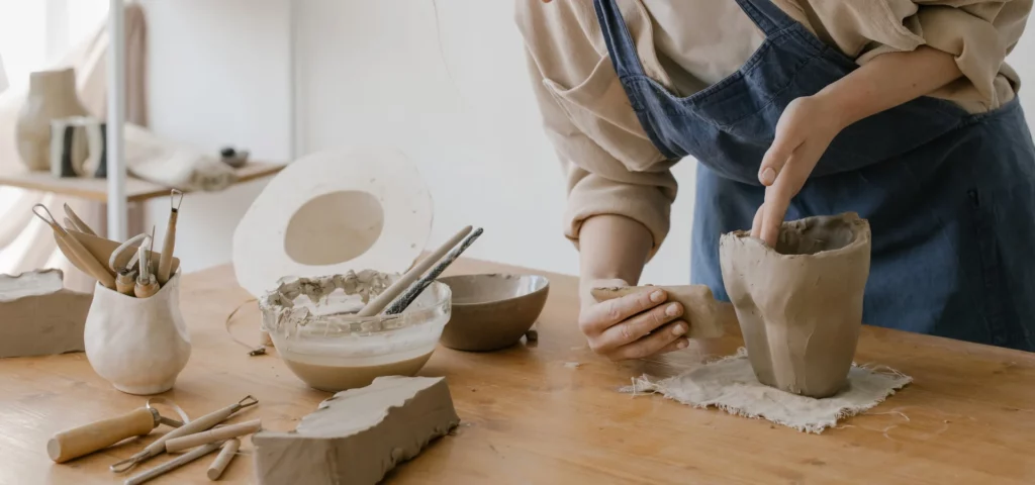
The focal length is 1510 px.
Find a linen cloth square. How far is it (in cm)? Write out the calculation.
Pixel: (773, 401)
Edges: (624, 387), (912, 381)
Size in the image = √((912 - 624)² + (387 - 381)²) = 288 px
Actual size ≈ 28.6 cm
Depth = focal length × actual size / size in the image = 1510 × 28.6 / 288 = 150.0 cm
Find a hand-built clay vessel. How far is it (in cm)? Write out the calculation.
Pixel: (801, 300)
Edges: (795, 393), (805, 219)
Size in the image = √((805 - 795)² + (393 - 219)²) = 174 px
Actual size ≈ 17.0 cm
Depth = focal length × actual size / size in the image = 1510 × 17.0 / 174 = 147.5 cm
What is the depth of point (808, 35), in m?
1.58
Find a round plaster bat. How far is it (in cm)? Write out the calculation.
Pixel: (335, 218)
Edges: (232, 254), (426, 189)
Size in the image = √((426 - 232)² + (254 - 189)²) = 205 px
Actual size ≈ 24.6 cm
Depth = focal length × actual size / size in the image = 1510 × 24.6 / 205 = 181.2 cm
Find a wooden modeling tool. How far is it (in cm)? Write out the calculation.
Pixel: (182, 432)
Edges: (112, 471), (255, 398)
Size in the image = √((255 - 112)² + (471 - 398)²) = 161 px
Actual size ≈ 14.8 cm
Depth = focal length × actual size / size in the image = 1510 × 14.8 / 161 = 138.8 cm
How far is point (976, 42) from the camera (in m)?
1.53
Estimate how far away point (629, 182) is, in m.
1.85
